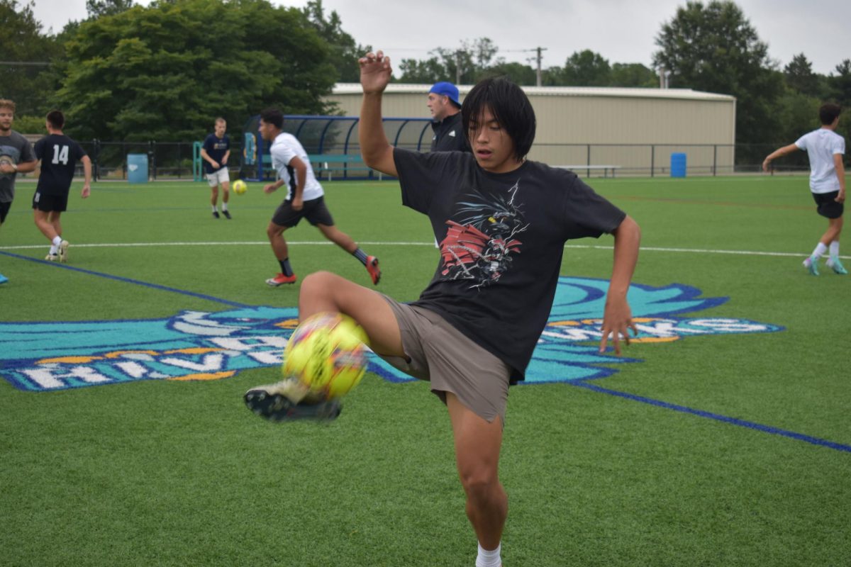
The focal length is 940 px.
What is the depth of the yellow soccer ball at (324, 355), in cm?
325.8
